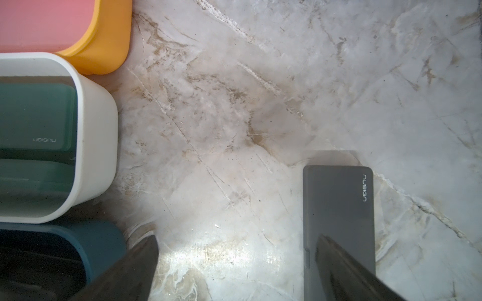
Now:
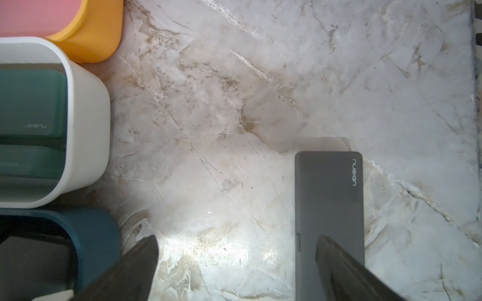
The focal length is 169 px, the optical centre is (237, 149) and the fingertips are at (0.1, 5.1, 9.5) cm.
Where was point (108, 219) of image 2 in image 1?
[115, 231]
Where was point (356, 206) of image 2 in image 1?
[366, 222]
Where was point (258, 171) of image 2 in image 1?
[266, 184]
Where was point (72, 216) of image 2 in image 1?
[78, 229]
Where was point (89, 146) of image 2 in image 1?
[97, 160]
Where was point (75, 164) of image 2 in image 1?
[85, 176]
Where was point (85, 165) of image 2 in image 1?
[94, 177]
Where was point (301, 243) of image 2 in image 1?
[310, 259]
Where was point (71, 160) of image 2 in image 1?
[81, 172]
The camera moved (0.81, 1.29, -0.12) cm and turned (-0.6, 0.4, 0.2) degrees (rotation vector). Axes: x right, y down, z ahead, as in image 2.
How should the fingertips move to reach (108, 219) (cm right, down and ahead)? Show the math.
Match in image 1: (115, 231)
Lens distortion: small
Without the rotation = (115, 231) rotated by (0.6, -0.4, -0.2) degrees = (114, 230)
Disparity in y = 230 - 219 = 11 px
Pixels from centre = 230 - 149 = 81 px
Depth = (focal length × move down - pixels from centre × move ahead) / disparity = (169 × 1.29 - 81 × (-0.12)) / 11 = (218.01 - (-9.72)) / 11 = 227.73 / 11 = 20.7 cm
Right of the camera ≈ -15.7 cm
Down from the camera ≈ 8.0 cm
Offset = (right, down, depth) - fingertips = (-15.7, 8.0, 20.7) - (0.1, 5.1, 9.5) = (-15.8, 2.9, 11.2) cm
Between the fingers? no
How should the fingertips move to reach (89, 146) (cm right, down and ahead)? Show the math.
Match in image 1: (97, 160)
Lens distortion: small, but non-square pixels can throw off triangulation
Depth ≈ 18.8 cm
Right of the camera = (x - centre x) × depth / focal length = (89 - 237) × 18.8 / 169 = -16.5 cm
Down from the camera = (y - centre y) × depth / focal length = (146 - 149) × 18.8 / 169 = -0.3 cm
Offset = (right, down, depth) - fingertips = (-16.5, -0.3, 18.8) - (0.1, 5.1, 9.5) = (-16.6, -5.4, 9.3) cm
Between the fingers? no
